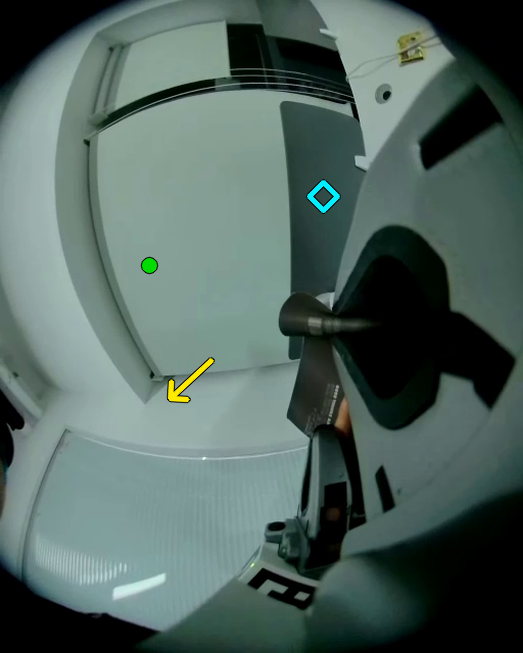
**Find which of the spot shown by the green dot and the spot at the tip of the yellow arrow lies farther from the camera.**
the spot at the tip of the yellow arrow

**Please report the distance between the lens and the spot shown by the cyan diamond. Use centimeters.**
30.2 cm

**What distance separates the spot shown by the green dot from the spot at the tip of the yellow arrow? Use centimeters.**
66.5 cm

